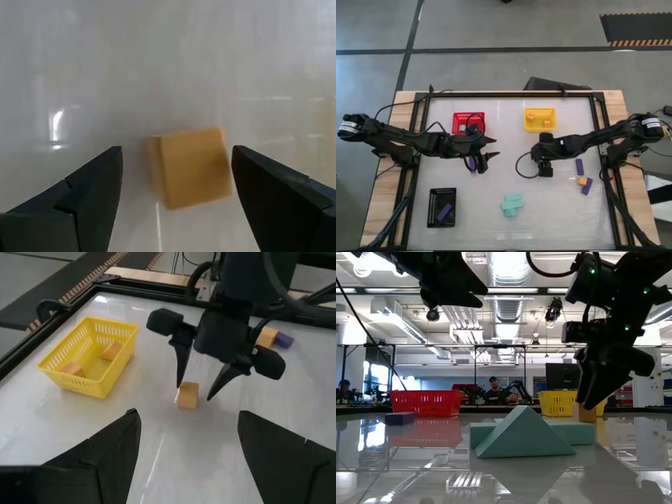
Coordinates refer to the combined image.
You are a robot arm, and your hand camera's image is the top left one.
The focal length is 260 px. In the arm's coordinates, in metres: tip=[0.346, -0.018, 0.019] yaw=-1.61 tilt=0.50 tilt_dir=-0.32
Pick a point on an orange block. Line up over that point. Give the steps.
Orange block: pixel (191, 166)
Going straight down, the gripper lands at: (184, 159)
Offset right in the image ~ -0.001 m
Offset up in the image ~ -0.002 m
Image right, in the arm's axes = (cos(yaw), sin(yaw)) = (cos(-1.61), sin(-1.61)) = (-0.039, -0.999)
Image up, in the arm's axes = (-sin(yaw), cos(yaw)) = (0.999, -0.039)
Move = offset right * image right + offset up * image up = -0.001 * (-0.039, -0.999) + (-0.002) * (0.999, -0.039) = (-0.002, 0.001) m
Target = tip + move = (0.346, -0.018) + (-0.002, 0.001) = (0.344, -0.017) m
Distance to move = sqrt((-0.002)**2 + 0.001**2) = 0.002 m
Lined up already (within 0.02 m)? 0.002 < 0.02, so yes
